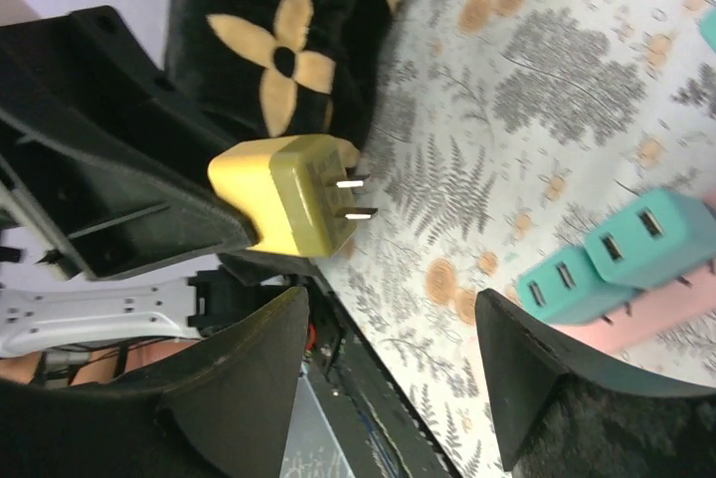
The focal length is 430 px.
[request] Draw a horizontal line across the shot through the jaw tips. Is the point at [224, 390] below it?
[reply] Yes.
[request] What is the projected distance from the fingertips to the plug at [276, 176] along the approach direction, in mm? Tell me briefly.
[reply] Looks like 29 mm.
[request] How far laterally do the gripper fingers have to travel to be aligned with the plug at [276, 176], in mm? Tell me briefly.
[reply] 39 mm to the left, more or less.
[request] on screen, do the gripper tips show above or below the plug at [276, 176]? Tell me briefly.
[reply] The gripper tips appear below the plug at [276, 176] in the frame.
